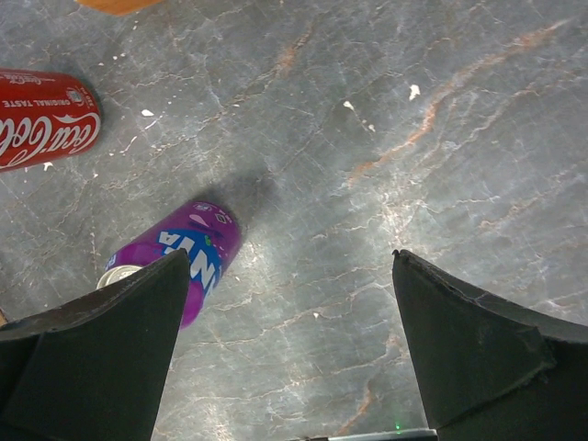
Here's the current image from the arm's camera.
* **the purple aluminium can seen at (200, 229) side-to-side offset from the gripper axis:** Left by 6.4 cm
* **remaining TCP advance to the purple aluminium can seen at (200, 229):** 7.5 cm
